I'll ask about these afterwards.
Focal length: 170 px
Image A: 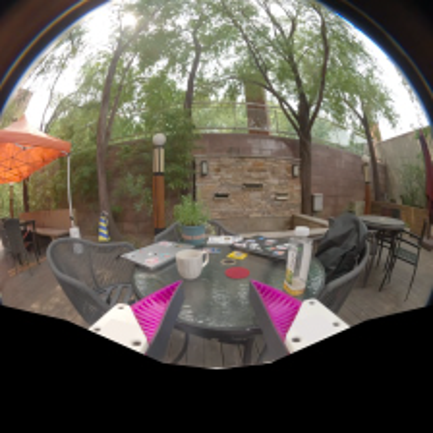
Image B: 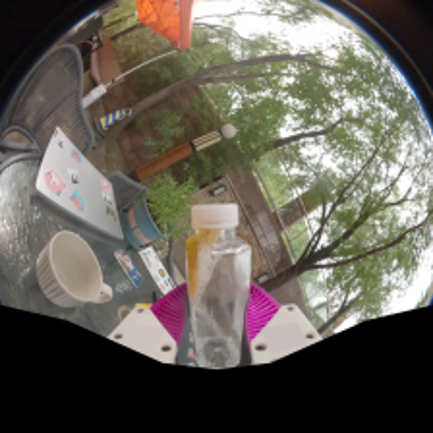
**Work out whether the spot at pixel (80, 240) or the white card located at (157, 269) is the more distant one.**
The white card located at (157, 269).

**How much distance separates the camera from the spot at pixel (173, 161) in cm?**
240.7 centimetres.

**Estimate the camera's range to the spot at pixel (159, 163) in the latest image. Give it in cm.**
233.7 centimetres.

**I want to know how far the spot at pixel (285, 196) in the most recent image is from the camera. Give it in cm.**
347.9 centimetres.

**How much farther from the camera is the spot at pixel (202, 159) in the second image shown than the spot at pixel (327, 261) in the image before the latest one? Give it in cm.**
200.5 centimetres.

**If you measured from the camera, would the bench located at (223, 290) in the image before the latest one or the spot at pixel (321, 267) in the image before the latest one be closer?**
The bench located at (223, 290) in the image before the latest one.

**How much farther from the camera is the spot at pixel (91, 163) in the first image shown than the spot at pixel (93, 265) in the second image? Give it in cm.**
260.6 centimetres.

